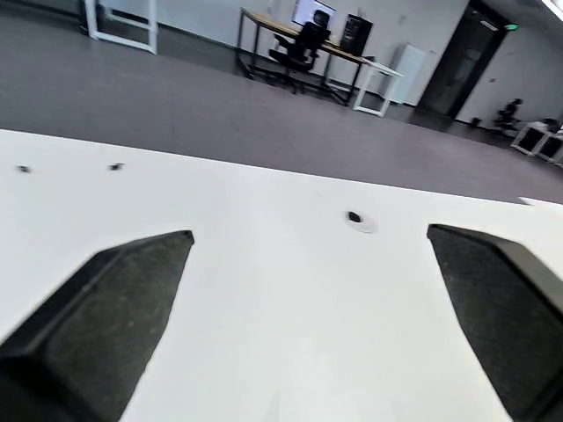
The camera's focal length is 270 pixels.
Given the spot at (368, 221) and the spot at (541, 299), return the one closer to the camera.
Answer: It's the spot at (541, 299).
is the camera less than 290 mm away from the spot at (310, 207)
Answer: no
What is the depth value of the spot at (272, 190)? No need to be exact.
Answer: The camera is 436 mm from the spot at (272, 190).
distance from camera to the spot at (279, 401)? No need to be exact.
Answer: Somewhere near 210 mm.
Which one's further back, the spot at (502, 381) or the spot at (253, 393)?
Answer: The spot at (253, 393), I'd say.
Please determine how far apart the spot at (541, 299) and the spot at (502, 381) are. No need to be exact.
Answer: That's roughly 23 mm.
